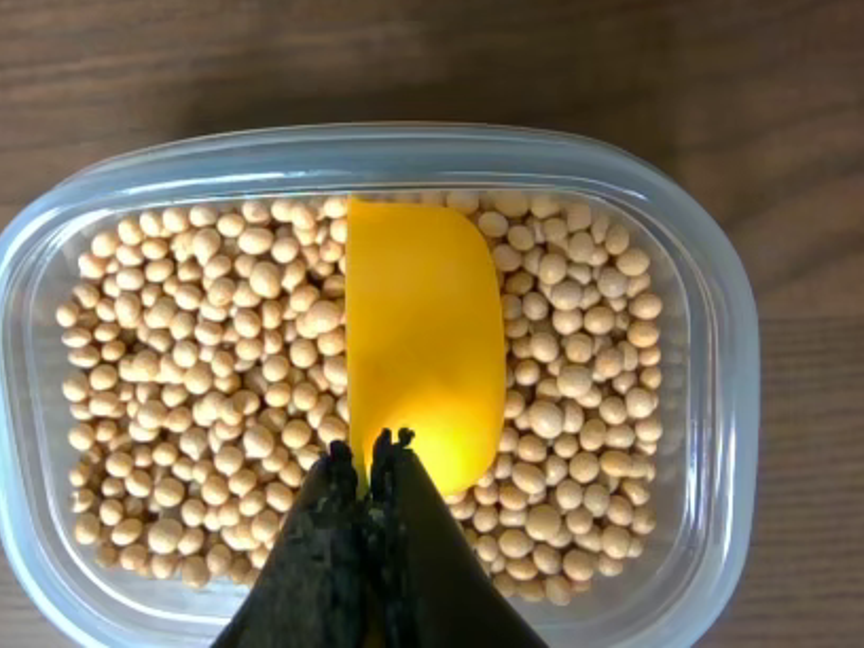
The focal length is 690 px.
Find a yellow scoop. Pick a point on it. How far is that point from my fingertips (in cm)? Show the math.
Where the fingertips would meet: at (343, 515), depth ≈ 9.5 cm
Yellow scoop: at (424, 306), depth ≈ 13.1 cm
Forward = object depth - fingertip depth = 13.1 - 9.5 = 3.6 cm
Right of the fingertips ≈ 1.5 cm
Down from the fingertips ≈ -2.7 cm
Distance = √(forward² + right² + down²) = √(3.6² + 1.5² + (-2.7)²) = 4.7 cm
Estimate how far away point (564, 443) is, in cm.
15.0
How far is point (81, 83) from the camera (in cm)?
20.8
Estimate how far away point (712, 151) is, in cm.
18.9
